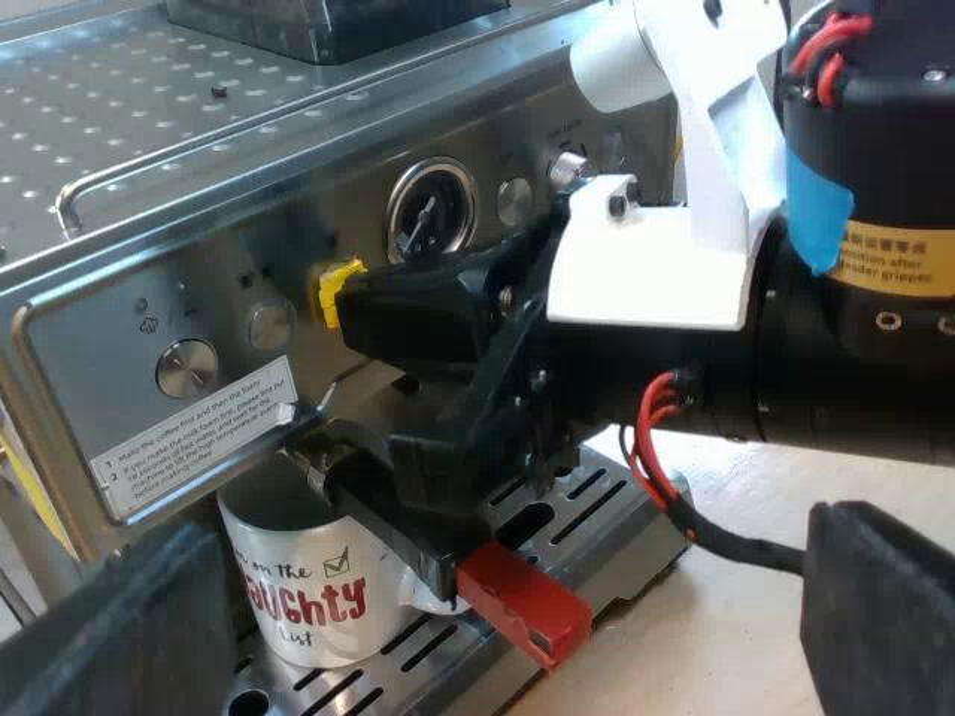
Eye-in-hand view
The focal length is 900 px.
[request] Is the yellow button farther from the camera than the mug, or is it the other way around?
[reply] the mug
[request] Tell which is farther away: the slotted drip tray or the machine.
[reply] the slotted drip tray
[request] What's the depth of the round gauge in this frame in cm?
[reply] 33.0 centimeters
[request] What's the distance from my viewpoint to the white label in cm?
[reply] 28.9 centimeters
